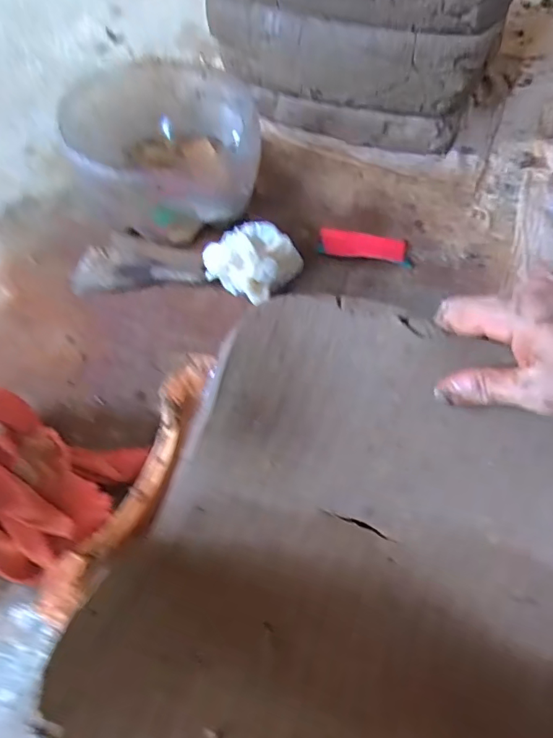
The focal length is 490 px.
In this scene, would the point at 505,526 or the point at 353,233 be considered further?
the point at 353,233

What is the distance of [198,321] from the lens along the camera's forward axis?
1.922ft

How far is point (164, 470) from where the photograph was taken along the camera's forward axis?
0.391 metres

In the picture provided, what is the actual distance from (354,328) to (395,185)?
18.89 inches

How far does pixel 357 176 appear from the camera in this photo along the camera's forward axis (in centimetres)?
74.4

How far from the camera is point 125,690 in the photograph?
250 mm

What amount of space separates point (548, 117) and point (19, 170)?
821mm

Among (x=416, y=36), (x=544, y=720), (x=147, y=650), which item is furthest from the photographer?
(x=416, y=36)

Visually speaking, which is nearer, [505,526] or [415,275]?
[505,526]

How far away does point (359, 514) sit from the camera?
38.0cm

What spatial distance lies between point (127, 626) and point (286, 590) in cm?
11.3

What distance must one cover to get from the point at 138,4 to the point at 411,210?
0.780m

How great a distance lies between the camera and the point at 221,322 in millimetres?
584

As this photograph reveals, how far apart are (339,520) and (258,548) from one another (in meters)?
0.066

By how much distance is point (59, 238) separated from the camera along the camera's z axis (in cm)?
67.2

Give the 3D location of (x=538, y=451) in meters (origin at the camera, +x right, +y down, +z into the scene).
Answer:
(0.178, 0.056, 0.335)

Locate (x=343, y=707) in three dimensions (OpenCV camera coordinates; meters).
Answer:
(0.038, 0.193, 0.281)

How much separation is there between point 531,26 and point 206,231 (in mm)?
819

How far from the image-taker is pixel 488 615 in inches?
13.99

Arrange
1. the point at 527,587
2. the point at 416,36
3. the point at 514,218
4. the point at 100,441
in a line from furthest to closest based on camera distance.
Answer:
1. the point at 514,218
2. the point at 416,36
3. the point at 100,441
4. the point at 527,587

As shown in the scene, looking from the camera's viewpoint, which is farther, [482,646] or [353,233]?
[353,233]

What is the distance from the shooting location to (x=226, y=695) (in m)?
0.263

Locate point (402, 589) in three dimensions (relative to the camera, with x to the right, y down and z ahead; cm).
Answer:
(9.3, 16.2, 36.3)
